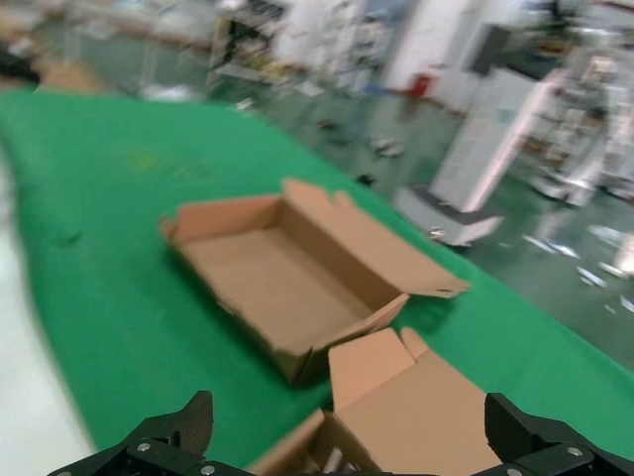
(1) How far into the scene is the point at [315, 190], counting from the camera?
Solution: 71.0cm.
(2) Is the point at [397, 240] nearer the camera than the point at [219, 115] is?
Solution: Yep.
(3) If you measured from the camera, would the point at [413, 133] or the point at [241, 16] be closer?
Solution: The point at [241, 16].
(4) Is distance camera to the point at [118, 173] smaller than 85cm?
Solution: Yep.
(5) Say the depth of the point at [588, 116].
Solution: 433.0cm.
